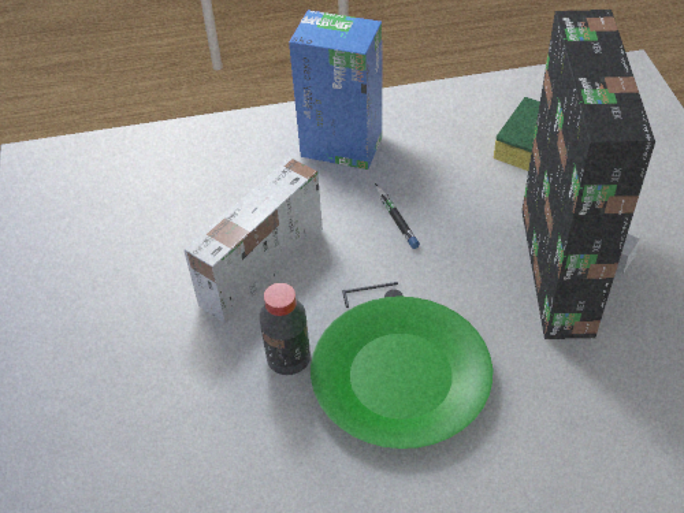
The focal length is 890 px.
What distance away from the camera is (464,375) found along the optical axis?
0.889 m

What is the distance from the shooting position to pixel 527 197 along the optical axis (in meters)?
1.009

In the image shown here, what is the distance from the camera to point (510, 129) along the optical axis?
3.573 feet

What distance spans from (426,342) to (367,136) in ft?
0.911

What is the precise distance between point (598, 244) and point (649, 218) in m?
0.255

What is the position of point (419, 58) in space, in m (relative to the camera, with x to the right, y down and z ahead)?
(0.226, -0.579, 2.600)

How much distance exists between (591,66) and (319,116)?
1.222 feet

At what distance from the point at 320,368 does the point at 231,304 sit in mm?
127

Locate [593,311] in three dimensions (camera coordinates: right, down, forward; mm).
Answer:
(252, 55, 889)

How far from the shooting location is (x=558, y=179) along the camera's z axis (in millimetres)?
841

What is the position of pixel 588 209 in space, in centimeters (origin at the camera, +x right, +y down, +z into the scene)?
(21.7, -4.1, 77.9)

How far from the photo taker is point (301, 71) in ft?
3.350

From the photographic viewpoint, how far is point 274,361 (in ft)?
2.942

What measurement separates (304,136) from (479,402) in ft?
1.362

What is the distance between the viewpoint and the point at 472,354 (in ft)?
2.955

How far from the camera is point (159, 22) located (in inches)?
108.99

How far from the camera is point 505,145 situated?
1.082 m
